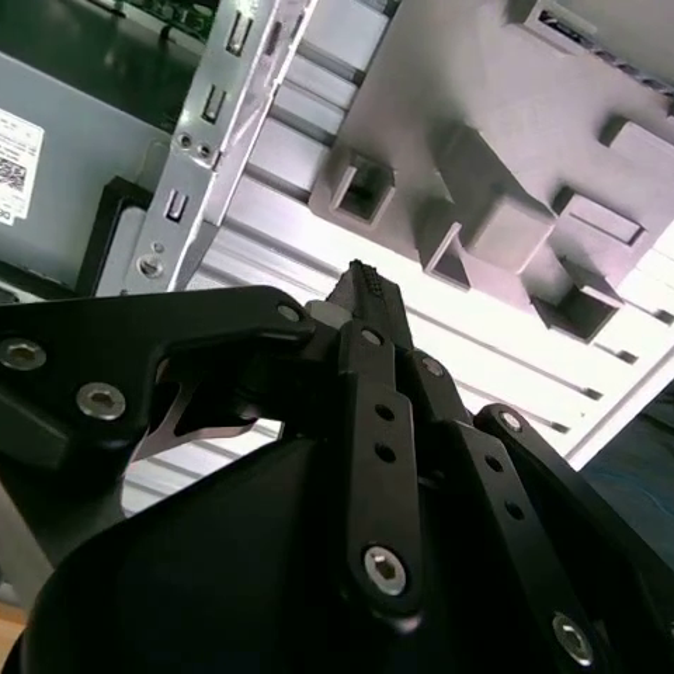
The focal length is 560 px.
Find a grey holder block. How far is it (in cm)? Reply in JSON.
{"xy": [587, 308], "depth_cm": 36.7}
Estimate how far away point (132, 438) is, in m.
0.074
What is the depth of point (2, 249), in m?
0.218
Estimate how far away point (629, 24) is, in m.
0.299
